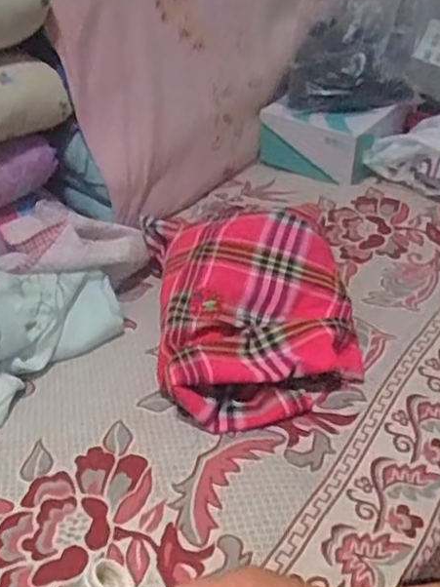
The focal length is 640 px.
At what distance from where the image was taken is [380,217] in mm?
1149

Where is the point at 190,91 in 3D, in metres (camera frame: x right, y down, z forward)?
(-0.056, -0.387, 1.201)

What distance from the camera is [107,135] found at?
1098mm

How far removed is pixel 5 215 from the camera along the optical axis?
106.0cm

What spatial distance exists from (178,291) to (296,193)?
48.3 cm

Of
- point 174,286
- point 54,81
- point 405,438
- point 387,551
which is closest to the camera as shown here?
point 387,551

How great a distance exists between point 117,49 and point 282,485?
773 millimetres

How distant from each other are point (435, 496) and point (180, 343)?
33.5cm

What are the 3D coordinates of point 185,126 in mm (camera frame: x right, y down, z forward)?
(-66, -323, 1216)

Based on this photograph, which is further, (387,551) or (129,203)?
(129,203)

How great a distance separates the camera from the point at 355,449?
771mm

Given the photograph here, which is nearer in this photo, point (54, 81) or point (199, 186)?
point (54, 81)

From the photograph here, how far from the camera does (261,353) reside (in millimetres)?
829

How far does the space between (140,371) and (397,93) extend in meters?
0.817

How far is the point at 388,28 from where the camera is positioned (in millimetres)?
1259

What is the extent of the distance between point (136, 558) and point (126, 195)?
625mm

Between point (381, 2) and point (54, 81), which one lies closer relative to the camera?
point (54, 81)

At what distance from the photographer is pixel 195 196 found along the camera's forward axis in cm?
125.5

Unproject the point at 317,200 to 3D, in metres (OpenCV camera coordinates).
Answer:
(0.190, -0.182, 1.250)

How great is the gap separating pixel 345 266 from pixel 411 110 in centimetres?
47.5

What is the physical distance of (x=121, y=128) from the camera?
3.673 ft

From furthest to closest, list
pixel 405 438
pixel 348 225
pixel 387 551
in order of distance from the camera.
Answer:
1. pixel 348 225
2. pixel 405 438
3. pixel 387 551

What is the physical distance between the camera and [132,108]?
1.136m
